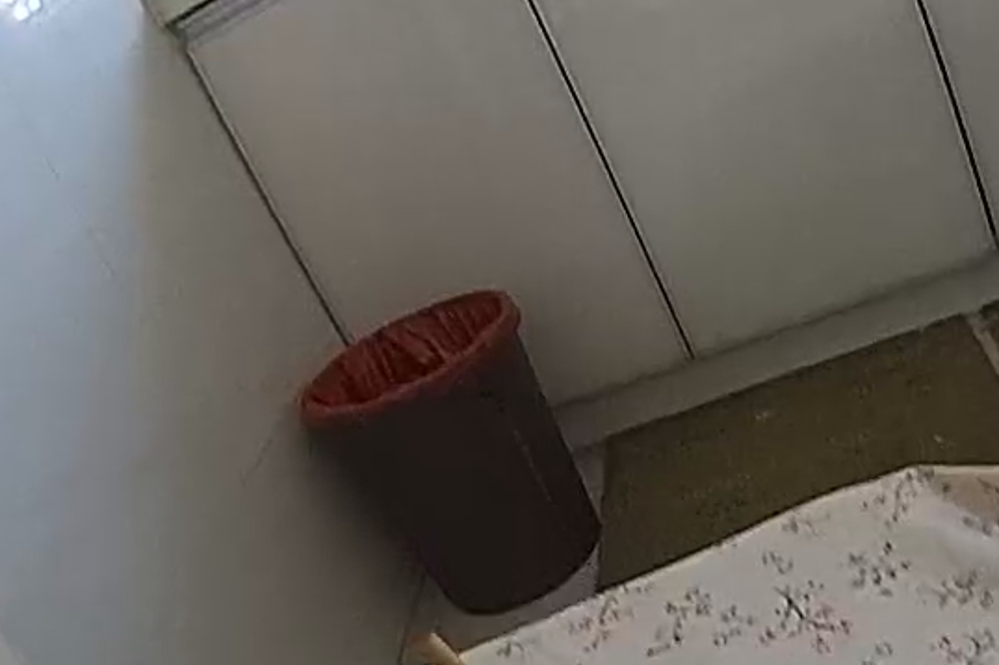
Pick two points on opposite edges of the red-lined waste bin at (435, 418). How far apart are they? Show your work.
Physical size ≈ 22.2 cm
Edges: (367, 496), (556, 424)
Size in pixels = √((556 - 367)² + (496 - 424)²) = 202 px
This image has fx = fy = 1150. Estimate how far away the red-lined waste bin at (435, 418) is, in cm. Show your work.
Depth = focal length · physical size / size in pixels = 1150 · 22.2 / 202 = 126.4 cm
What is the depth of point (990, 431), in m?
1.203
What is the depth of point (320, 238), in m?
1.347
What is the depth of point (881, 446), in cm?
125.8
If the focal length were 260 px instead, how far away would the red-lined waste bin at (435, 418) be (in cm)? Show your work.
Depth = focal length · physical size / size in pixels = 260 · 22.2 / 202 = 28.6 cm
